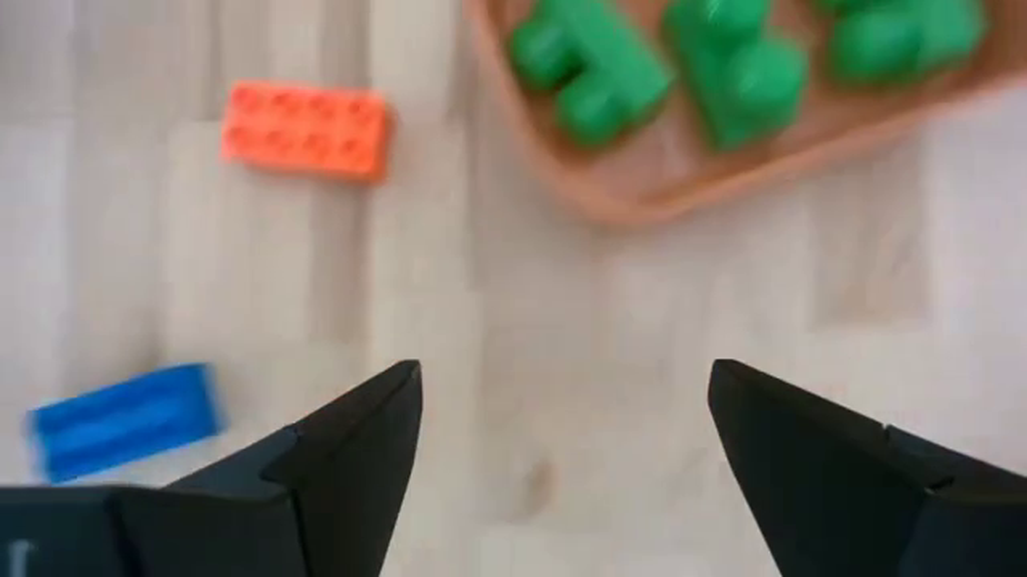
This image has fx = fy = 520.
Input: Give the 3D distance separating the green brick @ <746, 69> and the blue block @ <108, 427>. Answer in mm.
Output: 283 millimetres
Input: Width of the blue block please. Answer in mm.
Output: 32 millimetres
Input: Compare the blue block with the green brick @ <746, 69>: which one is closer to the camera?
Output: the green brick
